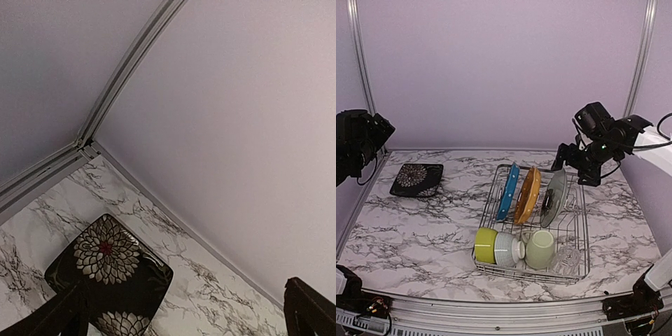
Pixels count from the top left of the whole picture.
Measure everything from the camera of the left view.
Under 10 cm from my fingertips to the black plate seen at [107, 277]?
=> No.
